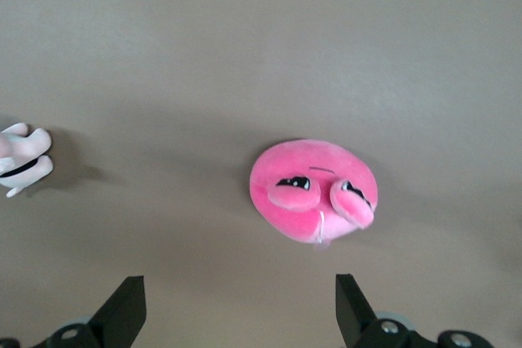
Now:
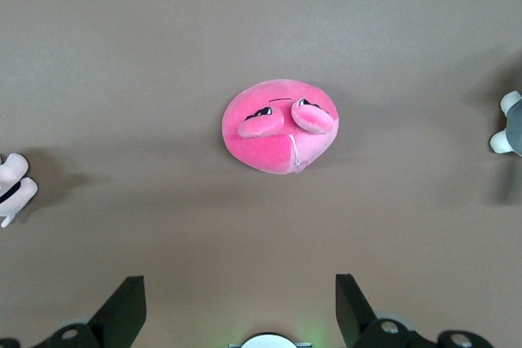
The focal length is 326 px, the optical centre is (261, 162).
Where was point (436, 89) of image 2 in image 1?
[493, 200]
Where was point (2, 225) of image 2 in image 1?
[8, 195]
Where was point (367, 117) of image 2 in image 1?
[407, 206]
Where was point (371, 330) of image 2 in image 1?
on the gripper
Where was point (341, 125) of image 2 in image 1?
[378, 207]
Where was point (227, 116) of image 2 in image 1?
[260, 163]
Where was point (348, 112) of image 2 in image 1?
[389, 194]
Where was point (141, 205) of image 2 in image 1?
[146, 217]
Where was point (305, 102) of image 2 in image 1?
[348, 187]
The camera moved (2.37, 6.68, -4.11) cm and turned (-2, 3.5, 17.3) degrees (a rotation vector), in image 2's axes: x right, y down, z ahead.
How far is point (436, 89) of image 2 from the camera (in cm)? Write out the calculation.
Same point in image 1: (493, 200)
Lens distortion: small
Without the rotation = (493, 200) rotated by (2, -3.5, -17.3) degrees = (464, 123)
Shift in y = 123 - 89 = 34 px
Pixels from centre = 123 - 162 = -39 px
Depth = (focal length * move down - pixels from centre * move ahead) / shift = (326 * 6.68 - (-39) * (-4.11)) / 34 = (2177.68 - 160.29) / 34 = 2017.39 / 34 = 59.3 cm
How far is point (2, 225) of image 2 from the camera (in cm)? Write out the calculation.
Same point in image 1: (8, 195)
Lens distortion: small
Without the rotation = (8, 195) rotated by (2, -3.5, -17.3) degrees = (-2, 265)
Shift in y = 265 - 225 = 40 px
Pixels from centre = 265 - 162 = 103 px
Depth = (focal length * move down - pixels from centre * move ahead) / shift = (326 * 6.68 - 103 * (-4.11)) / 40 = (2177.68 - (-423.33)) / 40 = 2601.01 / 40 = 65.0 cm
